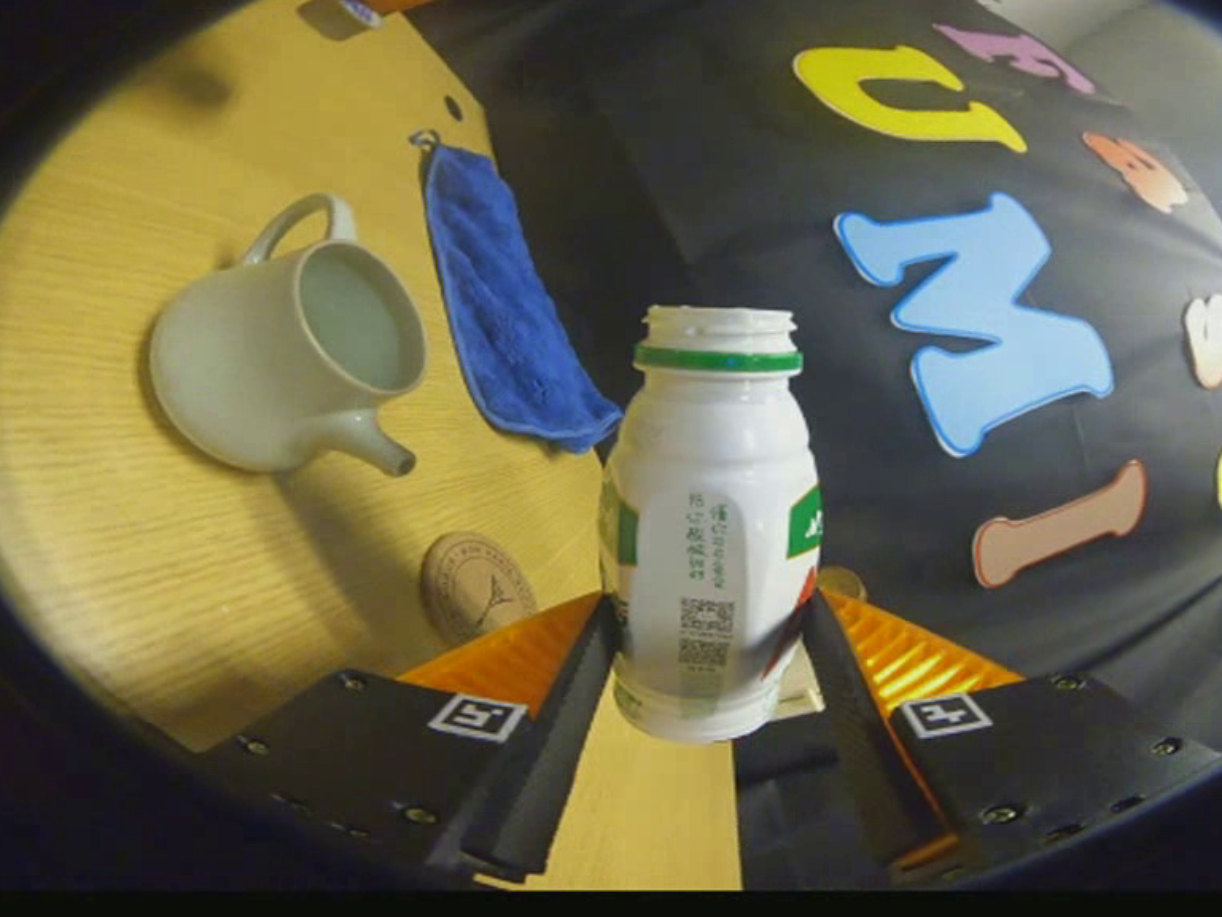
> the round coaster located at (x=467, y=608) vs the towel, which is further away
I'd go with the towel.
> Measure the straight-line distance from the round coaster located at (x=467, y=608) to the towel located at (x=538, y=398).
About 21.2 centimetres apart.
> what is distance of the bottle to the camera
Around 10.9 centimetres.
> teleop here, will the bottle fit between the pads at 9 centimetres open? Answer yes or no.
Yes
